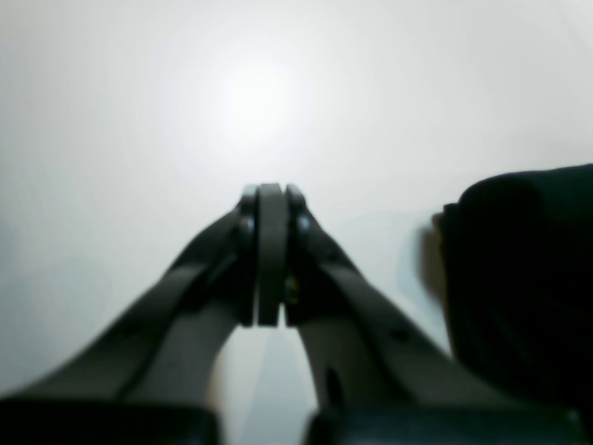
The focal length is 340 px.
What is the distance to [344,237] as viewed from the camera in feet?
0.69

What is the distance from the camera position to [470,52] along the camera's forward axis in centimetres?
25.7

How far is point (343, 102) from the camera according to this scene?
22.3cm

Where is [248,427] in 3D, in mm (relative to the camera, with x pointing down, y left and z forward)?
(111, 27, 179)

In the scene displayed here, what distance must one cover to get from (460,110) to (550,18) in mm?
124

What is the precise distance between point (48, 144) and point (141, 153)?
0.161 feet

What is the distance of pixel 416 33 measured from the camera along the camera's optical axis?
246mm

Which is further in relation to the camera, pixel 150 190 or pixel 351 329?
pixel 150 190

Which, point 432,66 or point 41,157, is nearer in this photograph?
point 41,157

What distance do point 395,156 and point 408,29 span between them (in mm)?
95

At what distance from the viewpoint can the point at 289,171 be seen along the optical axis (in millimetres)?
207

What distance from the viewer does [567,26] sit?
0.939 ft

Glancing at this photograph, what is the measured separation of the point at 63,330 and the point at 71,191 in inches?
2.89

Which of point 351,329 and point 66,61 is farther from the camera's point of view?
point 66,61

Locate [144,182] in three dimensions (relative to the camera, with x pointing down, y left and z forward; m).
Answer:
(-0.023, 0.086, 0.182)

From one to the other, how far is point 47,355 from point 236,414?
4.06 inches

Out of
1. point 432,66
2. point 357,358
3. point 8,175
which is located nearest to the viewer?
point 357,358

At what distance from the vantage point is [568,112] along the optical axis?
0.896 ft

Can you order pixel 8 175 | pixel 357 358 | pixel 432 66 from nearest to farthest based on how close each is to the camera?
pixel 357 358 → pixel 8 175 → pixel 432 66

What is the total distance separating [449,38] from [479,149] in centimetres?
8.4

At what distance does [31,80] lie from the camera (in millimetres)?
173

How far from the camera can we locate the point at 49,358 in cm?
15.8

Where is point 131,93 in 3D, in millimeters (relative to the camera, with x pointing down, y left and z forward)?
(-75, 96, 187)
